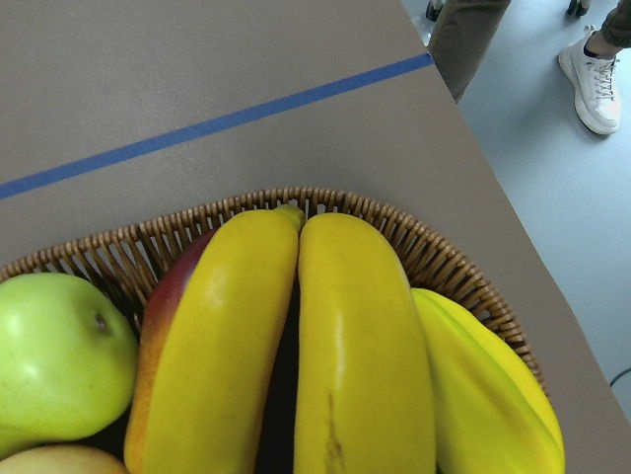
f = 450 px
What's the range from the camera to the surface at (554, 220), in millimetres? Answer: around 1190 millimetres
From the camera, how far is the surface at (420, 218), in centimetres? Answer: around 27.9 centimetres
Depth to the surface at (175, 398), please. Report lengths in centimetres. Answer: around 13.5 centimetres
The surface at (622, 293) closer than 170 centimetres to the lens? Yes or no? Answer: yes
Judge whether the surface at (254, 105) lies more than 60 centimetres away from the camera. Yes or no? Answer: no
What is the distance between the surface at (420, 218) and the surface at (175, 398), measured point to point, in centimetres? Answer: around 18.9 centimetres
